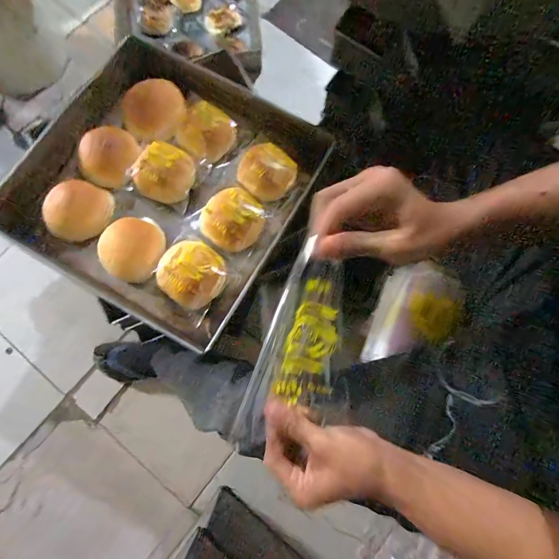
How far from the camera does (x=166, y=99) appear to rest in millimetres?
585

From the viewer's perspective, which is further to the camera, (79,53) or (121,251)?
(79,53)

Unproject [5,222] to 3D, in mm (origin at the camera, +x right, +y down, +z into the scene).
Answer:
(-424, -88, 501)

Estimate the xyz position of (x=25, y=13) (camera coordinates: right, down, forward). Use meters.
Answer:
(-0.696, -0.726, 0.908)

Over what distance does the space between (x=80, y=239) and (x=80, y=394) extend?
0.453m

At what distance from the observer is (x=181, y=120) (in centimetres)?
56.0

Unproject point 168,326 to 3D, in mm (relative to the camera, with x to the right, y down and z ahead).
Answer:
(-181, 78, 511)

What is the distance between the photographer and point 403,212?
24.8 cm

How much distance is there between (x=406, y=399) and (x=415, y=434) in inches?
1.50

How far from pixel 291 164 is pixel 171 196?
0.209 metres

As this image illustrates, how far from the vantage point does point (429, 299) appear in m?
0.392

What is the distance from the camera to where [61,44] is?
3.273 ft

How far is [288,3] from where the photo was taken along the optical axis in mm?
1090

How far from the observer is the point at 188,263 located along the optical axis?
18.73 inches

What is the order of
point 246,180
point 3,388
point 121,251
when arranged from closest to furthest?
1. point 121,251
2. point 246,180
3. point 3,388

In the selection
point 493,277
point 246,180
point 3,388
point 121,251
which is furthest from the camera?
point 3,388

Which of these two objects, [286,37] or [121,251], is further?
[286,37]

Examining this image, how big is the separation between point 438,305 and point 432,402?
116mm

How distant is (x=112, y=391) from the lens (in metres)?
0.786

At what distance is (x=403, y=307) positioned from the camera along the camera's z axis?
1.314 ft

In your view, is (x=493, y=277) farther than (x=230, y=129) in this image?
No

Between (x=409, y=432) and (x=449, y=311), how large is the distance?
0.497 feet

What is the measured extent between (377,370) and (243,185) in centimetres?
36.0
